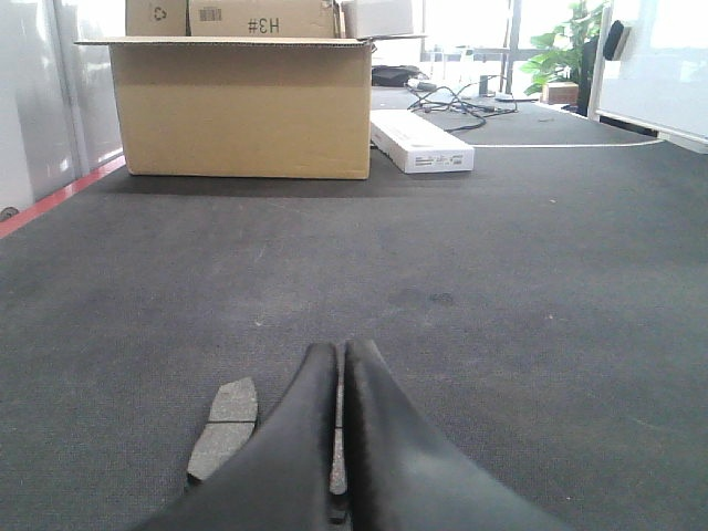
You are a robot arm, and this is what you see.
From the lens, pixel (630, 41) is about 1.606 m away.
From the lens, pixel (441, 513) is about 0.062 m away.
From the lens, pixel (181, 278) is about 0.601 m away.
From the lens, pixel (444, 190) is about 0.949 m away.
